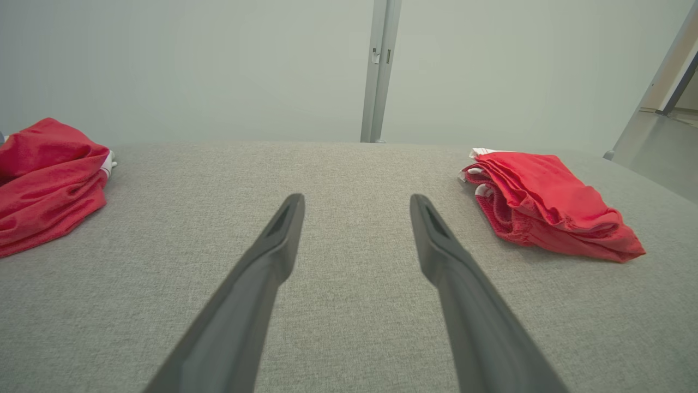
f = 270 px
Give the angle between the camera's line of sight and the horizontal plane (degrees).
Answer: 38 degrees
